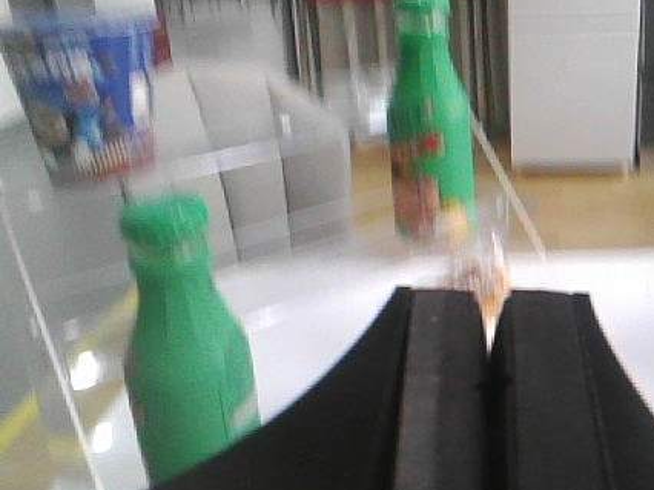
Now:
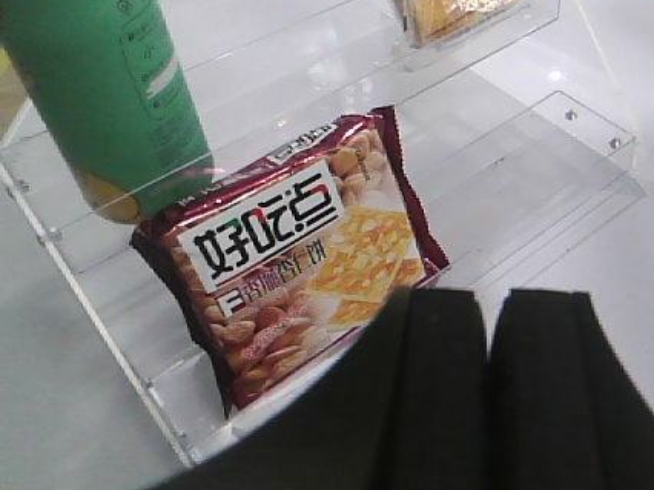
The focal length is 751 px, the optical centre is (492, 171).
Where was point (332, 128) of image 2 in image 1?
hidden
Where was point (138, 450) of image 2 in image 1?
out of view
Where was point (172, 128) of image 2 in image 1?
hidden
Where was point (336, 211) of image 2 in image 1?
out of view
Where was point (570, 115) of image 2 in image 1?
hidden
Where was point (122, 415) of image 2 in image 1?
out of view
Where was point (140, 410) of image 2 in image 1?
out of view
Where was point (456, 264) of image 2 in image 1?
out of view
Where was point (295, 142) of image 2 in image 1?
hidden
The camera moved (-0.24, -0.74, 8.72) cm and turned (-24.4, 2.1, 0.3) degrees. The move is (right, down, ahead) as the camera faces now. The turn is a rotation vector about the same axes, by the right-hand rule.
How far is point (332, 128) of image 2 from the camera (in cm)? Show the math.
In image 1: hidden, so can't triangulate
Estimated depth ≈ 40.6 cm
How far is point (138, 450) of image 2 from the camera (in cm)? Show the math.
In image 1: out of view, so can't triangulate
Estimated depth ≈ 40.6 cm
